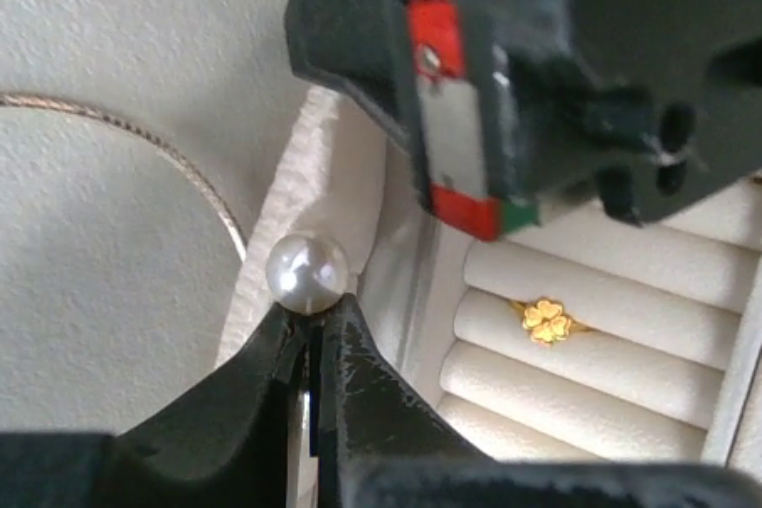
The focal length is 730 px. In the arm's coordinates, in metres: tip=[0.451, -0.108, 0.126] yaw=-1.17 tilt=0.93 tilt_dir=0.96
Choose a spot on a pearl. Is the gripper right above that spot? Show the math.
Pearl: pixel (306, 264)
Spot straight below the gripper: (394, 287)
Offset right in the image ~ 0.008 m (measured in the arm's xy plane; from this camera angle, the point appears left of the landing spot)
Offset up in the image ~ 0.013 m
Image right, in the arm's axes = (cos(yaw), sin(yaw)) = (cos(-1.17), sin(-1.17)) = (0.390, -0.921)
Image up, in the arm's axes = (-sin(yaw), cos(yaw)) = (0.921, 0.390)
Move = offset right * image right + offset up * image up = 0.008 * (0.390, -0.921) + 0.013 * (0.921, 0.390) = (0.015, -0.002) m
Target = tip + move = (0.451, -0.108) + (0.015, -0.002) = (0.466, -0.110) m
Distance to move = sqrt(0.015**2 + (-0.002)**2) = 0.015 m
Lined up (within 0.02 m)? 0.015 < 0.02, so yes
